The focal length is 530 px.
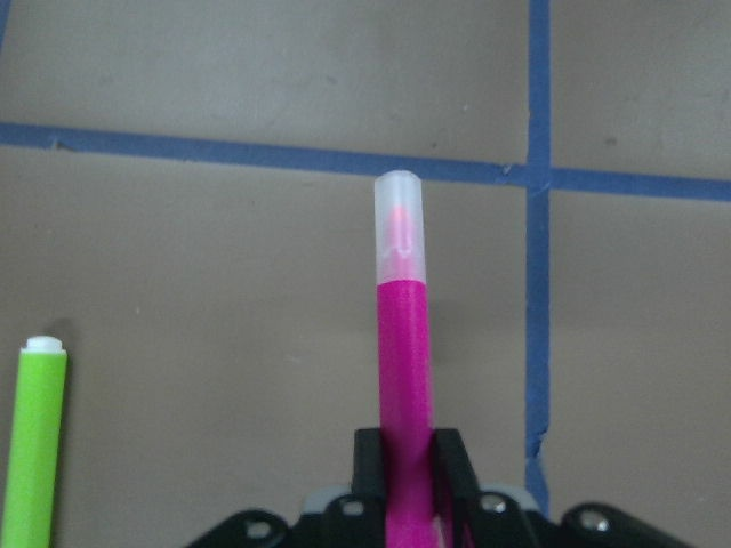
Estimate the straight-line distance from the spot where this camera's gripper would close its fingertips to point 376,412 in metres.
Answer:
0.05

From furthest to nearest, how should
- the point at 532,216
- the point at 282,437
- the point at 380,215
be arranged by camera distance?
the point at 532,216 → the point at 282,437 → the point at 380,215

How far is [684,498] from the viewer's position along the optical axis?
0.681 ft

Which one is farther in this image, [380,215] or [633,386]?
[633,386]

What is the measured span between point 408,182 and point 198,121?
0.340 ft

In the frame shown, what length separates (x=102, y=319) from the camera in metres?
0.21

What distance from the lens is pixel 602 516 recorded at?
10.4 cm

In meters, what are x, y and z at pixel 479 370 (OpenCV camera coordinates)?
(0.044, 0.039, 0.212)

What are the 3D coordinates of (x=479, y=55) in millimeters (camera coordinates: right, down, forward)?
(50, -98, 238)

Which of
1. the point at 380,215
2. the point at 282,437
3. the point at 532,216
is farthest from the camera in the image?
the point at 532,216

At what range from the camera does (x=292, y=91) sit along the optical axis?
23.1 centimetres

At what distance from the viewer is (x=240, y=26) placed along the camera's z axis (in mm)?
235

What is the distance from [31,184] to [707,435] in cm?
29.3

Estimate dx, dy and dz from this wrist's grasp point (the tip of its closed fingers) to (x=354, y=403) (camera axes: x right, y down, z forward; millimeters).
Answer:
(-17, -7, 47)

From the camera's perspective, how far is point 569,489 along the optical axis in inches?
8.12

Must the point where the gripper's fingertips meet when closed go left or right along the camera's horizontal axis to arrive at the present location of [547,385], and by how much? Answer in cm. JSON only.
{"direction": "right", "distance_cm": 6.0}

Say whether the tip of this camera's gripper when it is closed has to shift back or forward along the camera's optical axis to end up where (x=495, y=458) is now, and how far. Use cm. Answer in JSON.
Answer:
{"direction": "forward", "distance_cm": 4.7}

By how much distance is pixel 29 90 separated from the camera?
0.740ft

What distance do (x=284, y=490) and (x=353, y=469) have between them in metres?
0.08

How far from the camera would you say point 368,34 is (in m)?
0.24

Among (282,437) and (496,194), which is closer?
(282,437)

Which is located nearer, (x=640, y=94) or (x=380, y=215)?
(x=380, y=215)

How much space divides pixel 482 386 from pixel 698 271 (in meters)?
0.11

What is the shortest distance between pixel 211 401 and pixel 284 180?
9.4cm

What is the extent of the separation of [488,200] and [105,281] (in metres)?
0.16

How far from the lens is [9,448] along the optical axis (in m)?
0.20

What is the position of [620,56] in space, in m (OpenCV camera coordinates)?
(0.115, -0.099, 0.241)
